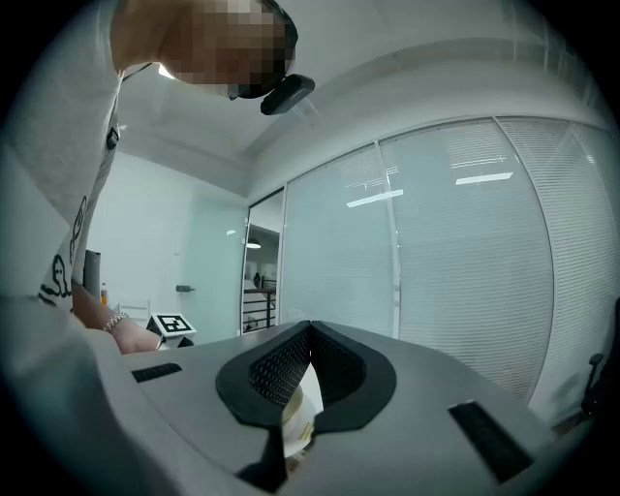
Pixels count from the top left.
Is point 240,201 more in the foreground than point 224,326? Write 1 for yes and 0 for no.
0
What's the camera's distance to point 268,162? Round it. Tell me briefly.
From the viewpoint of this photo, point 268,162 is 2.0 metres away.
Looking at this photo, what's the depth of point 334,201? Round it. Tell me briefly.
From where the picture was taken, point 334,201 is about 1.2 metres away.
Say whether point 403,328 sits closer to the lens than point 278,154 does. Write 1 for yes and 0 for no.
1
Find the distance between point 292,124 and the camera. Round it. Tell me briefly.
Point 292,124 appears at a camera distance of 1.8 metres.
What is the direct line distance between point 240,201 and point 278,154? Round it. Tell me briefly.
The actual distance between point 240,201 and point 278,154 is close to 0.9 metres.
